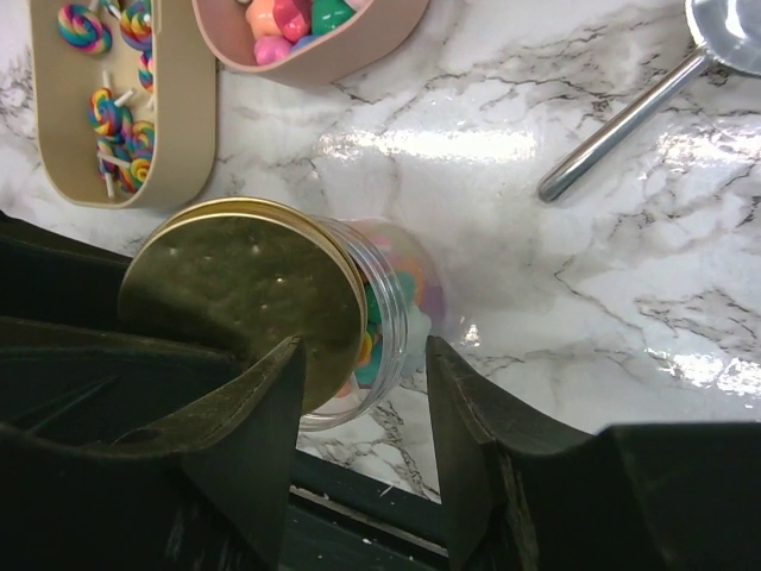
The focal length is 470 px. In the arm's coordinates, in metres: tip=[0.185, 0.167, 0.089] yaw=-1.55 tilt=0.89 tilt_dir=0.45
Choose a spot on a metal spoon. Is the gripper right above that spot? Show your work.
Metal spoon: at (725, 26)
Where the gripper would land: (388, 340)
Error right in the picture: about 0.098 m
Error up in the picture: about 0.097 m
Picture right, in the arm's axes = (cos(yaw), sin(yaw)) = (cos(-1.55), sin(-1.55)) = (0.021, -1.000)
Picture up, in the arm's axes = (-sin(yaw), cos(yaw)) = (1.000, 0.021)
Move = error right * picture right + error up * picture up = 0.098 * (0.021, -1.000) + 0.097 * (1.000, 0.021) = (0.099, -0.096) m
Goal = tip + move = (0.185, 0.167) + (0.099, -0.096) = (0.284, 0.071) m
Distance to move = sqrt(0.099^2 + (-0.096)^2) = 0.138 m
Lined up (within 0.02 m)? 0.138 >= 0.02, so no
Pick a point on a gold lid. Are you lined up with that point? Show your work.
Gold lid: at (239, 274)
Where the gripper would land: (388, 340)
Error right in the picture: about -0.038 m
Error up in the picture: about 0.024 m
Picture right, in the arm's axes = (cos(yaw), sin(yaw)) = (cos(-1.55), sin(-1.55)) = (0.021, -1.000)
Picture up, in the arm's axes = (-sin(yaw), cos(yaw)) = (1.000, 0.021)
Move = error right * picture right + error up * picture up = -0.038 * (0.021, -1.000) + 0.024 * (1.000, 0.021) = (0.023, 0.039) m
Goal = tip + move = (0.185, 0.167) + (0.023, 0.039) = (0.208, 0.206) m
Distance to move = sqrt(0.023^2 + 0.039^2) = 0.045 m
Lined up (within 0.02 m)? 0.045 >= 0.02, so no
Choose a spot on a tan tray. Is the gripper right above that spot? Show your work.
Tan tray: at (67, 74)
Where the gripper would land: (388, 340)
Error right in the picture: about -0.217 m
Error up in the picture: about 0.135 m
Picture right, in the arm's axes = (cos(yaw), sin(yaw)) = (cos(-1.55), sin(-1.55)) = (0.021, -1.000)
Picture up, in the arm's axes = (-sin(yaw), cos(yaw)) = (1.000, 0.021)
Move = error right * picture right + error up * picture up = -0.217 * (0.021, -1.000) + 0.135 * (1.000, 0.021) = (0.130, 0.220) m
Goal = tip + move = (0.185, 0.167) + (0.130, 0.220) = (0.315, 0.387) m
Distance to move = sqrt(0.130^2 + 0.220^2) = 0.256 m
Lined up (within 0.02 m)? 0.256 >= 0.02, so no
